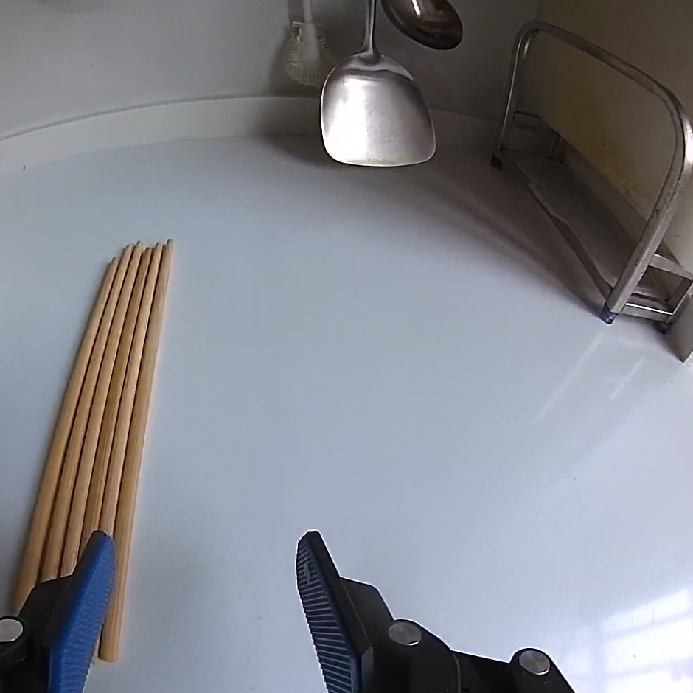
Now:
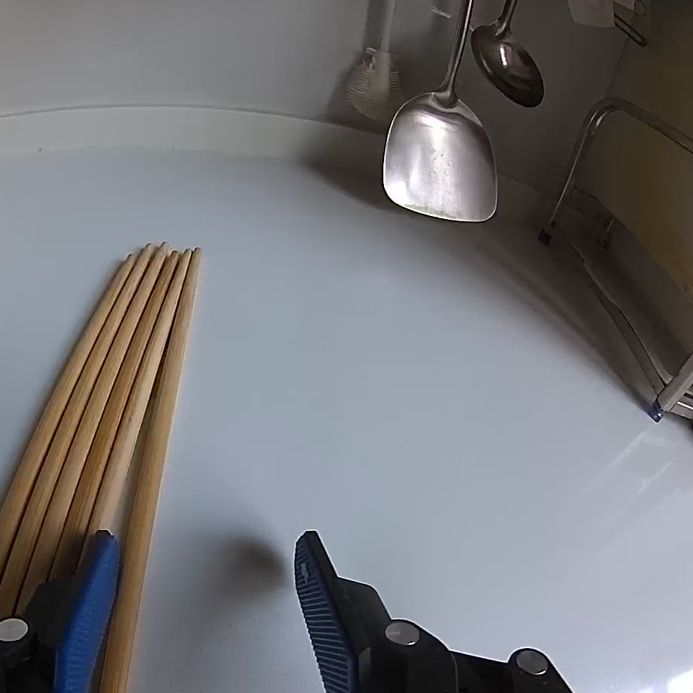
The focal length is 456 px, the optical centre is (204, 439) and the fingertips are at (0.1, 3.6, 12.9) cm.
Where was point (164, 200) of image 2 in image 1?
[136, 200]
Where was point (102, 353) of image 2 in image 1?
[99, 356]
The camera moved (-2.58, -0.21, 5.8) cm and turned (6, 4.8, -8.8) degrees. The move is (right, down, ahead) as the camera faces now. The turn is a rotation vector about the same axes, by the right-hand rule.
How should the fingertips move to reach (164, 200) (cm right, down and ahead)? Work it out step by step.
Same point in image 1: (136, 200)
Lens distortion: too large to triangulate
Depth by eye ≈ 26.9 cm
Right of the camera ≈ -2.7 cm
Down from the camera ≈ -15.7 cm
From the fingertips = (right, down, depth) - fingertips = (-2.7, -15.7, 26.9) - (0.1, 3.6, 12.9) = (-2.8, -19.3, 14.0) cm
Between the fingers? no
